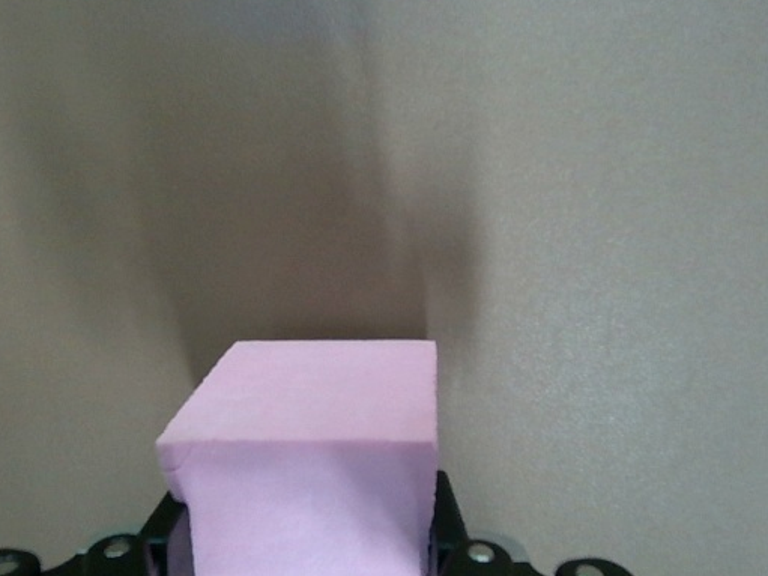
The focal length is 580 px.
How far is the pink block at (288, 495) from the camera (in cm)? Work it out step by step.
Physical span ≈ 5.6 cm
Edge pixels: (175, 495), (432, 495)
Span in the image = 432 - 175 = 257 px
Distance = focal length × physical span / span in the image = 580 × 5.6 / 257 = 12.6 cm
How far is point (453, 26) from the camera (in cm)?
15.7
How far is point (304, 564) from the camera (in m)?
0.129
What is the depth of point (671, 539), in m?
0.185
